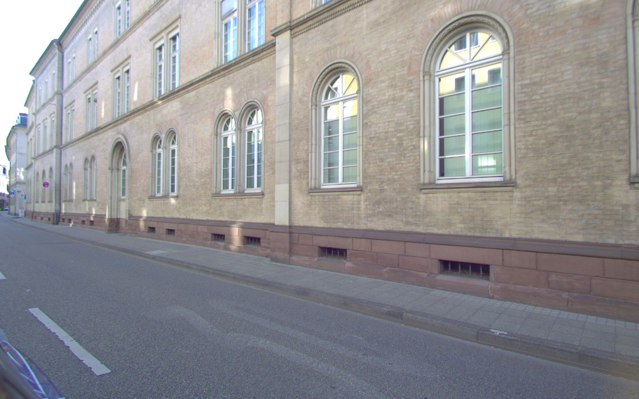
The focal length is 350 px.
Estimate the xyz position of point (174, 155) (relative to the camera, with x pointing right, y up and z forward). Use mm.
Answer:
(-6147, 1818, 14703)

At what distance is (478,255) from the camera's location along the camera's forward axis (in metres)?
5.80

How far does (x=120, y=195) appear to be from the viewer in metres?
19.3

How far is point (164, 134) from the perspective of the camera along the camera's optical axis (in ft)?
47.6

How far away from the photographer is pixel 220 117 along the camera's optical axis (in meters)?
11.8

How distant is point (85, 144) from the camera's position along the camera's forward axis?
22451 mm

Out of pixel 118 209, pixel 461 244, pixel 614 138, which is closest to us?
pixel 614 138

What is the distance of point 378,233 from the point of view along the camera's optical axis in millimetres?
7138

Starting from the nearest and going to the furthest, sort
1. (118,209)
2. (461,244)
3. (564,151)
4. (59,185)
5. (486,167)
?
(564,151), (461,244), (486,167), (118,209), (59,185)

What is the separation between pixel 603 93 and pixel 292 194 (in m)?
6.13

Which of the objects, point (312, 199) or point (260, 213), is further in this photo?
point (260, 213)

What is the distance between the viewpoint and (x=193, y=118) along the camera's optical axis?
12.9m

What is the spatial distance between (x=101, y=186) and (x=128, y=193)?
4.62 m

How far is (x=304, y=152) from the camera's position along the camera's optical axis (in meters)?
8.57

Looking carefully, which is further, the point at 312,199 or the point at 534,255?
the point at 312,199

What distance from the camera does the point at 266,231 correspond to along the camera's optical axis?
9.84m

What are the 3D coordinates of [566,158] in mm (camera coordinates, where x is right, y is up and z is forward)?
(3487, 567, 5072)

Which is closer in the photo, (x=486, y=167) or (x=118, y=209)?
(x=486, y=167)

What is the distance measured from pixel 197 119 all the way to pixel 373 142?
794 centimetres

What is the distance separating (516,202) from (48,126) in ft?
117

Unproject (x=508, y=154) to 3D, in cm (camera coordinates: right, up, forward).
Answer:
(331, 76, 627)

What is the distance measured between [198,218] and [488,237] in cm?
982

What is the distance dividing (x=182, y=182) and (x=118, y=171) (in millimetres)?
8383
